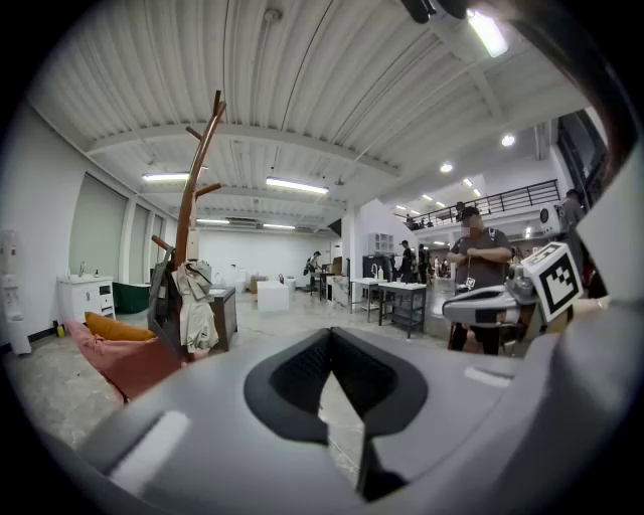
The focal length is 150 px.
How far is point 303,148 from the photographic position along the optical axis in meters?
1.79

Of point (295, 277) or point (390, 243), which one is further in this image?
point (295, 277)

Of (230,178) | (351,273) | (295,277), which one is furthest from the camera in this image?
(295,277)

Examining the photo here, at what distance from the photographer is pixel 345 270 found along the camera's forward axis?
4.29 meters

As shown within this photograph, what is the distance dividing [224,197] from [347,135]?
3.35 m

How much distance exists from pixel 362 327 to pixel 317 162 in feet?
9.70

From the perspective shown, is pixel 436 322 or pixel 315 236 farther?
pixel 315 236

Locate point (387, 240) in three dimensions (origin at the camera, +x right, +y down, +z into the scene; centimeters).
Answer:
(203.7, -45.5, 471.1)

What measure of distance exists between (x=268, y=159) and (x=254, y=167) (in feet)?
1.24

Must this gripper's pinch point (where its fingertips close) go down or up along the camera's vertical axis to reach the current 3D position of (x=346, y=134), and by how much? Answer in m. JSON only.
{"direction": "up", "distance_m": 1.694}

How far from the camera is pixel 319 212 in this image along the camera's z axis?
15.812 ft

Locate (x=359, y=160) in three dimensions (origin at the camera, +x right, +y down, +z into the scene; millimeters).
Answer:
(528, -1454, 2077)

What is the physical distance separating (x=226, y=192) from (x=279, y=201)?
1371 mm

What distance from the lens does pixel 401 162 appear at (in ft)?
7.31

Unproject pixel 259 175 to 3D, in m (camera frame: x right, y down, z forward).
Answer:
(-1.320, -1.587, 2.679)

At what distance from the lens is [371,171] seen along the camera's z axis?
257.3 centimetres

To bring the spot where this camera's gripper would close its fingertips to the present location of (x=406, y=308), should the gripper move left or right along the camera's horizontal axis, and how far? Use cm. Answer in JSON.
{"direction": "right", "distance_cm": 126.8}

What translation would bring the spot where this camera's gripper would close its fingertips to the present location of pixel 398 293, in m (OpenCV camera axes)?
(1.124, 0.539, 2.049)

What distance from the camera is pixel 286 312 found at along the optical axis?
3261mm

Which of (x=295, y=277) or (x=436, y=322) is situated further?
(x=295, y=277)

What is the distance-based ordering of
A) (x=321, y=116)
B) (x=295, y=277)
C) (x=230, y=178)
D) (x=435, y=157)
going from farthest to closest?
(x=295, y=277) → (x=230, y=178) → (x=435, y=157) → (x=321, y=116)

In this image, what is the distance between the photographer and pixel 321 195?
11.532ft

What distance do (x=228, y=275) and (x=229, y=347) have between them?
12.508 ft

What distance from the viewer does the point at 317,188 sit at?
2691 mm

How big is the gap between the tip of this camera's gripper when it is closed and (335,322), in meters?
2.87

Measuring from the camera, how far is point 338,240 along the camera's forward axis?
5.51m

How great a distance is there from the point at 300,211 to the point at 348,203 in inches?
64.97
